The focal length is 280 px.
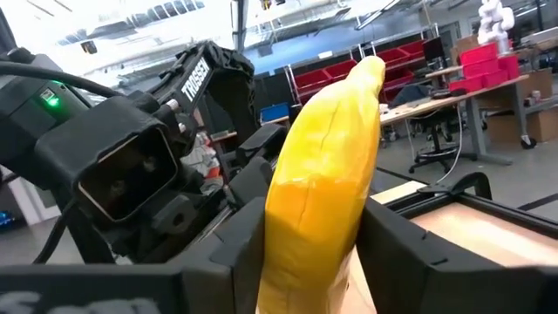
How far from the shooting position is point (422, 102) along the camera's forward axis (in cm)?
271.9

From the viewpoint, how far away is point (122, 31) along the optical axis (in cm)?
416.3

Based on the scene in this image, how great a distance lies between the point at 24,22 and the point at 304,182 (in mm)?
5122

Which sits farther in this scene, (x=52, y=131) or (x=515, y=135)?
(x=515, y=135)

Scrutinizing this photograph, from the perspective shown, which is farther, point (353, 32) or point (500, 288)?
point (353, 32)

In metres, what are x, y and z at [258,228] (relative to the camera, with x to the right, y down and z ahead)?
(-0.006, 0.021, 0.083)

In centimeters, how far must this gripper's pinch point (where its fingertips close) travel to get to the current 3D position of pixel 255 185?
5.8

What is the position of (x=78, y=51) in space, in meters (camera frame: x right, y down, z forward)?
(-3.127, -1.649, 4.319)

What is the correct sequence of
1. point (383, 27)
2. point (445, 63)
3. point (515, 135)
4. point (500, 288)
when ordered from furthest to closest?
point (383, 27)
point (445, 63)
point (515, 135)
point (500, 288)

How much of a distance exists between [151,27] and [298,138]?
5.139m

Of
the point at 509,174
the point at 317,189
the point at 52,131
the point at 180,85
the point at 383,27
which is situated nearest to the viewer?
the point at 317,189

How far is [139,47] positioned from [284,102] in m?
2.506

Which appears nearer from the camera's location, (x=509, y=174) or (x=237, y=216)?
(x=237, y=216)

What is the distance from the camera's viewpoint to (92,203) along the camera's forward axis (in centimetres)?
13.1

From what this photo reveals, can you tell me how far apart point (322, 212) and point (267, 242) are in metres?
0.022

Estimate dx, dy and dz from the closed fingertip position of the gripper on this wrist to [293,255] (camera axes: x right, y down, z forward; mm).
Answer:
(-6, 12, -21)

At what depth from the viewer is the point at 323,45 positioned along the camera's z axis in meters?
4.837

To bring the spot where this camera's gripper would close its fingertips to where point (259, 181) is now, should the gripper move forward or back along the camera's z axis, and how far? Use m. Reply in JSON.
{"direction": "forward", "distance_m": 0.054}

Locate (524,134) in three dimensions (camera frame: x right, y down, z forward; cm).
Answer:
(244.3, -23.4, 278.6)

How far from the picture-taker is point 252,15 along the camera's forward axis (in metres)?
4.539

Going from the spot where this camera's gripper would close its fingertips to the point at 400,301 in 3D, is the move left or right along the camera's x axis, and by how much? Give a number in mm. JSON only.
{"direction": "right", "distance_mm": 19}

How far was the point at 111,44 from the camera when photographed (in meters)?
4.408

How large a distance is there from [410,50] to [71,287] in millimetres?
5178

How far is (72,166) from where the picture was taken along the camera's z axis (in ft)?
0.398

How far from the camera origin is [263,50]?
16.198ft

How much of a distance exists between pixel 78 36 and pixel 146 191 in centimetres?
502.8

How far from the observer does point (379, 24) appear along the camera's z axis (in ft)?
15.640
